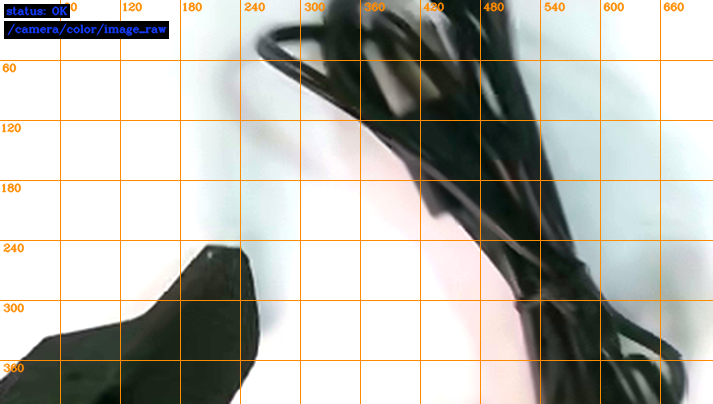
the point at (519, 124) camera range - 6.4 inches
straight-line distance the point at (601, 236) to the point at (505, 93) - 1.5 inches
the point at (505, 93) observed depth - 6.5 inches
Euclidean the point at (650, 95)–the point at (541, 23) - 1.1 inches
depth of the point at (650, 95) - 7.1 inches
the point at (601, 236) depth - 7.0 inches
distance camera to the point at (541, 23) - 7.0 inches
